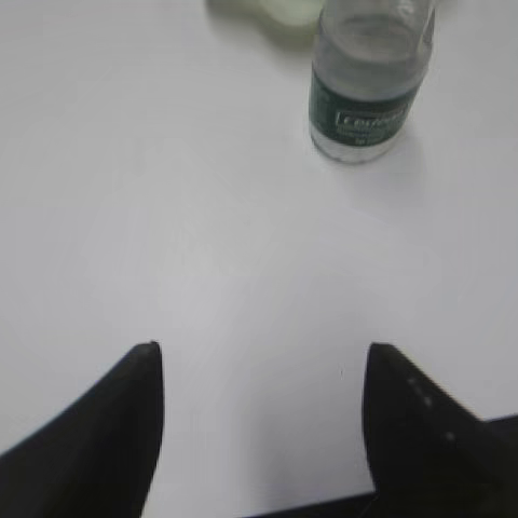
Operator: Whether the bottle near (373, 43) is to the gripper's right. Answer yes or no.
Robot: Yes
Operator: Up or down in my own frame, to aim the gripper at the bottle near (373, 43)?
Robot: It's up in the gripper's frame.
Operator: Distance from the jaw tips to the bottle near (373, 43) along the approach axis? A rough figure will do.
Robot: Around 0.17 m forward.
